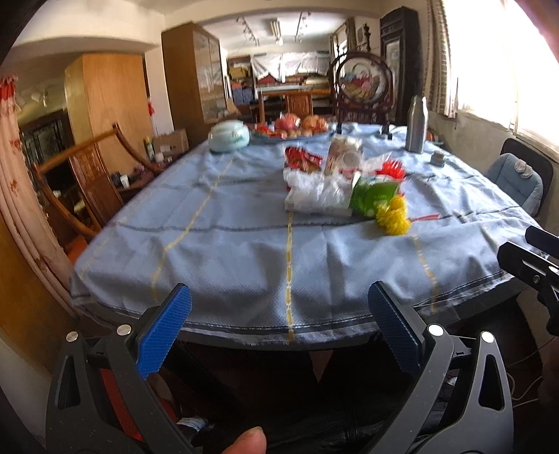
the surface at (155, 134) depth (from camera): 2.2 metres.
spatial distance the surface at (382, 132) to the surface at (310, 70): 4.7 metres.
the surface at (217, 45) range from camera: 2.4 metres.
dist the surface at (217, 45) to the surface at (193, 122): 1.6 metres.
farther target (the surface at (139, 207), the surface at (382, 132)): The surface at (382, 132).
